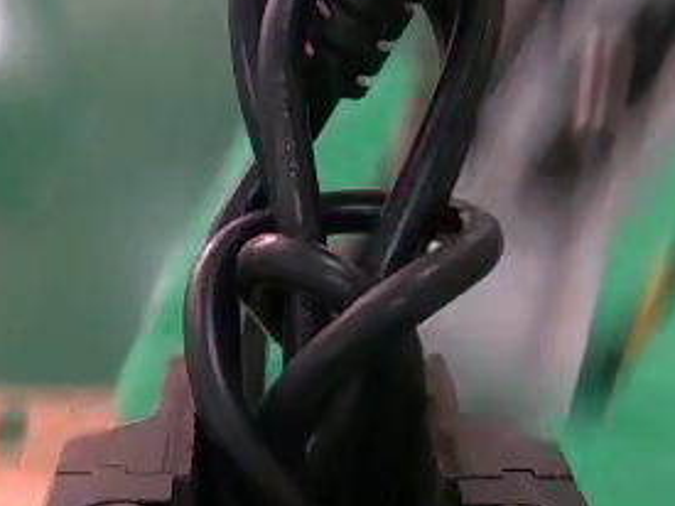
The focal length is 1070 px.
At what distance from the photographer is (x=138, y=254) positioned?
0.708 meters

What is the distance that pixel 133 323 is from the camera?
656 millimetres

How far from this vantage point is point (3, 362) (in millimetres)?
644

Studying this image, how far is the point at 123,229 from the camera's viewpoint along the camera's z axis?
2.384 ft

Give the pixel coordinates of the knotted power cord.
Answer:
[320, 347]

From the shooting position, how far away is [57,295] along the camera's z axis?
0.677 metres
